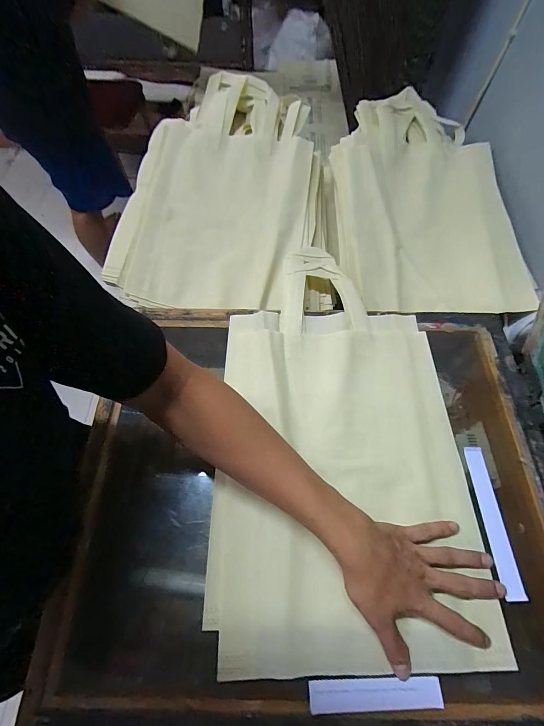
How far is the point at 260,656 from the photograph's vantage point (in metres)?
0.35

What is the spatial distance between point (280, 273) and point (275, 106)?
426 millimetres

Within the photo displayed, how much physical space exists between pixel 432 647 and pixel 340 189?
31.18 inches

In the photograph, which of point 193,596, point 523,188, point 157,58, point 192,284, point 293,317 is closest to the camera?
point 193,596

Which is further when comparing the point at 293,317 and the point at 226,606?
the point at 293,317

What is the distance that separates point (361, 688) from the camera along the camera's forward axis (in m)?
0.34

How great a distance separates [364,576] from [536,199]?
4.108 feet

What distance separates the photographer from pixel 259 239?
0.64 m

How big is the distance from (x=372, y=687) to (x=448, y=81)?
1213 millimetres

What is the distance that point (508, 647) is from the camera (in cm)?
35.8

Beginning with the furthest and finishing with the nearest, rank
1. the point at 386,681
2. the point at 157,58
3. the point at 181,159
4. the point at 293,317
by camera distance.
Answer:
the point at 157,58 → the point at 181,159 → the point at 293,317 → the point at 386,681

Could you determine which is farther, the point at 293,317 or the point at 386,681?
the point at 293,317

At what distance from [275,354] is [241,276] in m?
0.19

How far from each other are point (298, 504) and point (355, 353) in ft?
0.84

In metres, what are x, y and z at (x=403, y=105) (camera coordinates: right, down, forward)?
(0.306, -0.598, 0.810)

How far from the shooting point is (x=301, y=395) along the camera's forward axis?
488 millimetres

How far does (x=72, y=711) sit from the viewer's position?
0.34 meters

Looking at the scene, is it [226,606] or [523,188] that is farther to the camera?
[523,188]

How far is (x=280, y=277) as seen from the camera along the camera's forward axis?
59.5cm

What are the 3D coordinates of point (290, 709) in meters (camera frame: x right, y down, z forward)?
(0.018, 0.334, 0.337)

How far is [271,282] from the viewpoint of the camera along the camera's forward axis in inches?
23.80

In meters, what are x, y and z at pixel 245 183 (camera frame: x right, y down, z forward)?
(-0.053, -0.367, 0.715)

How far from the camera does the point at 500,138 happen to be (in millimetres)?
943
